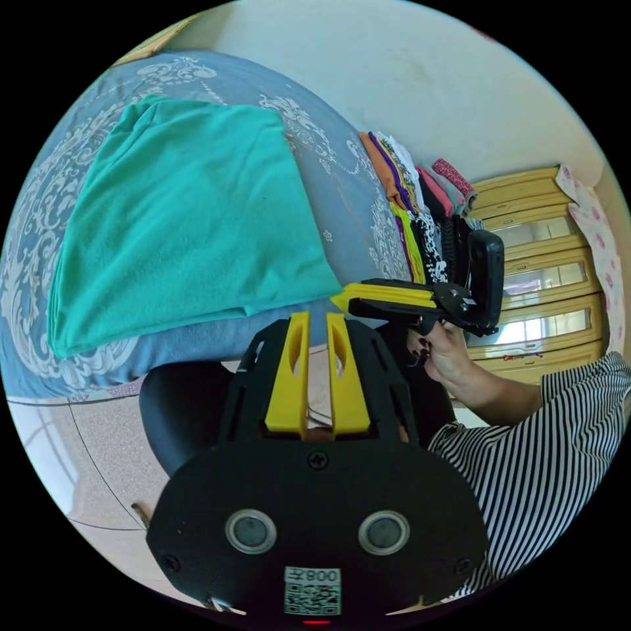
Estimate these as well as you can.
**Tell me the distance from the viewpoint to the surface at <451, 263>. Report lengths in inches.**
It's roughly 35.3 in from the lens.

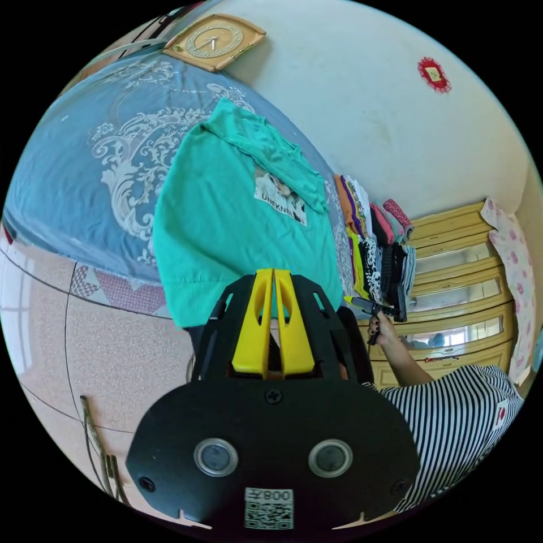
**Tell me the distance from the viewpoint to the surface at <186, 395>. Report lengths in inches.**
It's roughly 1.7 in from the lens.

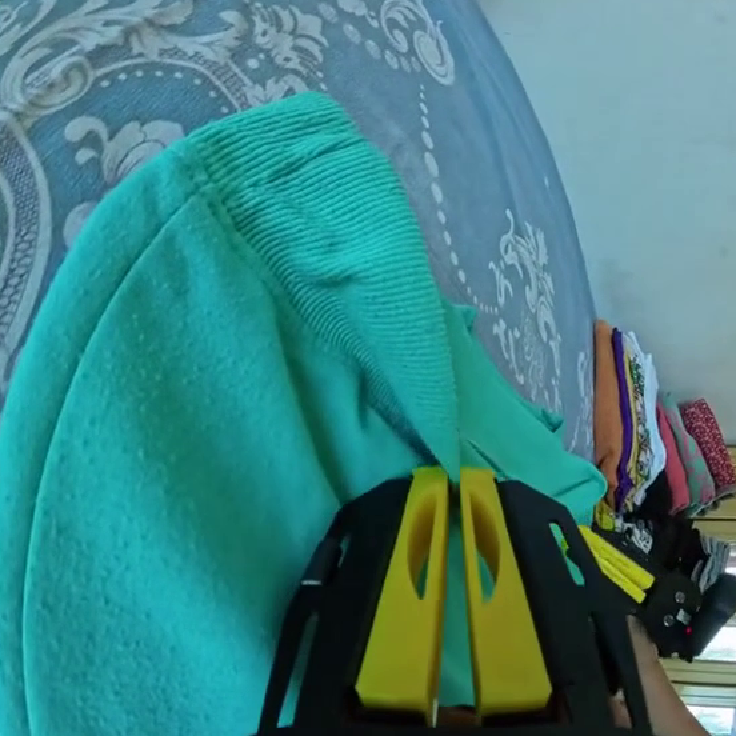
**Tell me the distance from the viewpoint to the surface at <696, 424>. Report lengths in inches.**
It's roughly 38.5 in from the lens.

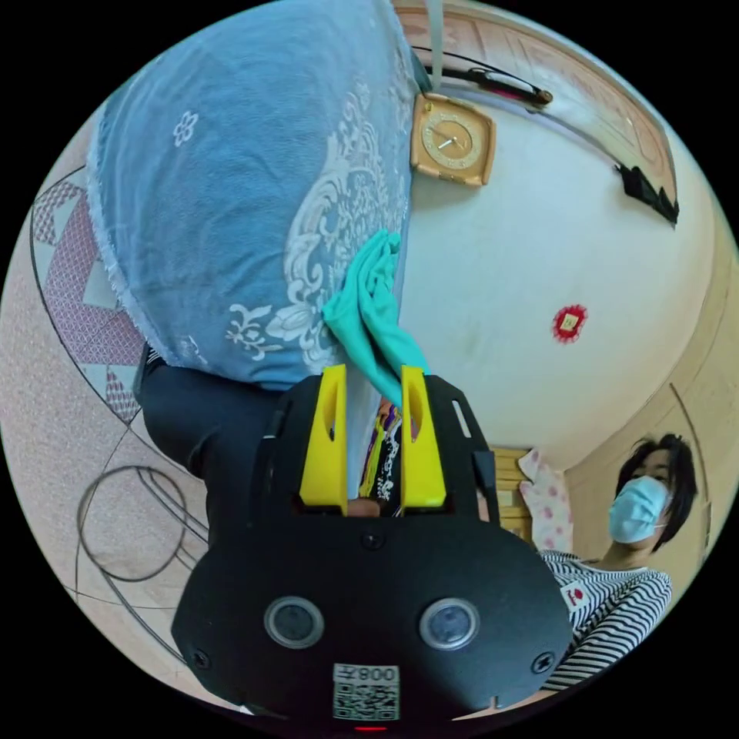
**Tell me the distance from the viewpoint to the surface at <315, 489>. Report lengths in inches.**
It's roughly 2.5 in from the lens.

